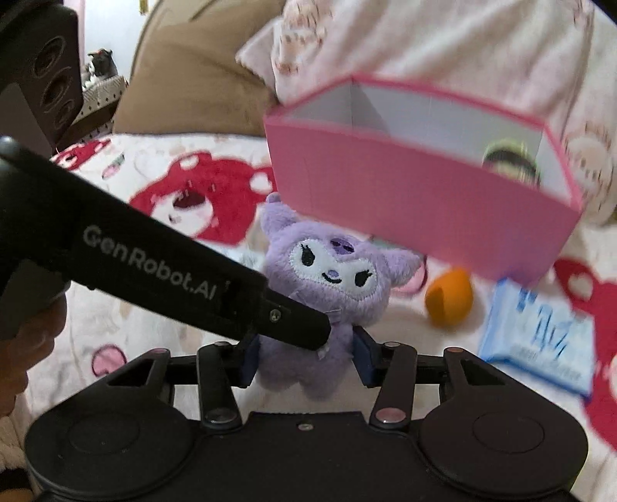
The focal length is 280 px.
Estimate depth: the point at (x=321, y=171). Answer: 242 mm.
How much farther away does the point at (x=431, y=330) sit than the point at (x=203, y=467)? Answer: 161 mm.
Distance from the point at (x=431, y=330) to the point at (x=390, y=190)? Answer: 117 mm.
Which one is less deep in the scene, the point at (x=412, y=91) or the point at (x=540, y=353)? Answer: The point at (x=540, y=353).
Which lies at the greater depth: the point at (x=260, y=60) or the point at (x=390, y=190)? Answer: The point at (x=260, y=60).
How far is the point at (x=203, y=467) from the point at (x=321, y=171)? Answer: 237 mm.
